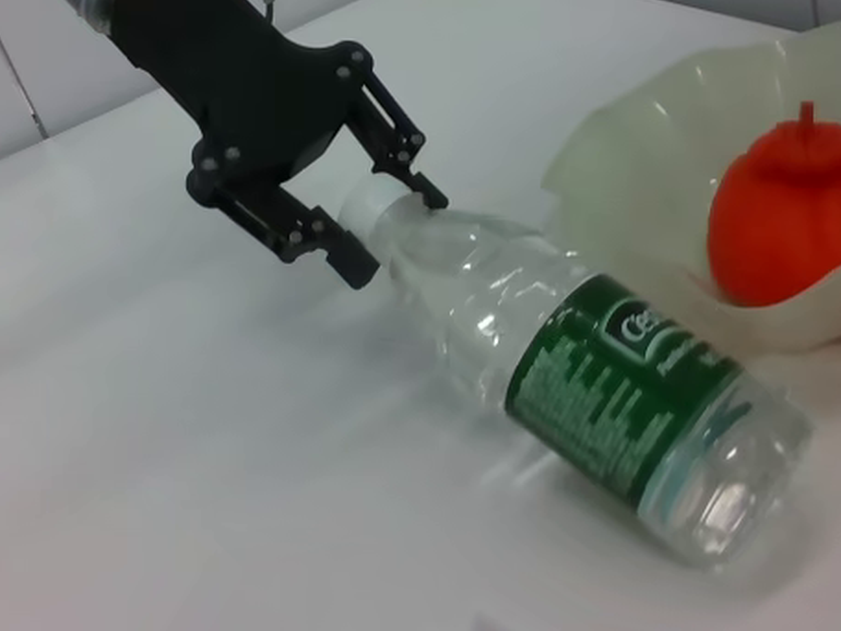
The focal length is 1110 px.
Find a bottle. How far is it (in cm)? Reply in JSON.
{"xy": [661, 417], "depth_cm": 34.4}
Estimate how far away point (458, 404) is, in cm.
47.1
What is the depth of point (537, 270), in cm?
38.4
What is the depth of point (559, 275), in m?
0.380
